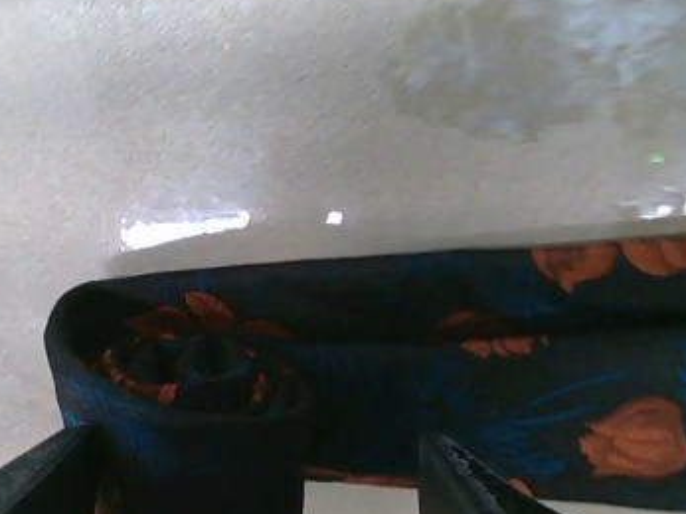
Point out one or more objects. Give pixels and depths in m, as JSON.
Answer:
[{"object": "small roll", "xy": [192, 499], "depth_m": 0.122}]

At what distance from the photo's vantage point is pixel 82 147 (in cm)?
16.6

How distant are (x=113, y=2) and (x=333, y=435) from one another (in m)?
0.099

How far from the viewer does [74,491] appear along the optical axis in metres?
0.125

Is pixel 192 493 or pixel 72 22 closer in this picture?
pixel 192 493

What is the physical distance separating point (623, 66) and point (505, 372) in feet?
0.196

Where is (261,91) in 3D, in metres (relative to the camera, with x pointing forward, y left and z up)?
(0.156, 0.016, 0.033)

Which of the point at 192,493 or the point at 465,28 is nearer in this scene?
the point at 192,493

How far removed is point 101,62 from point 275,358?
0.071 meters

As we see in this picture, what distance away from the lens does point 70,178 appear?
6.63 inches

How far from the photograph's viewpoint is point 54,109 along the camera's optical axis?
0.539ft

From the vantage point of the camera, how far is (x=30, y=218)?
17.3 centimetres

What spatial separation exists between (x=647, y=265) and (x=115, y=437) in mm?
99

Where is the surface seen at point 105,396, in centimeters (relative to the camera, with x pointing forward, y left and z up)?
(12.4, 3.9, -2.3)

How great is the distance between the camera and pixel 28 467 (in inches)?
4.52

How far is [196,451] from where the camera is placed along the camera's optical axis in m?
0.120

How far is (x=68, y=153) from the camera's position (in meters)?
0.167

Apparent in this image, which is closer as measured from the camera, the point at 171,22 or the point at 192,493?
the point at 192,493
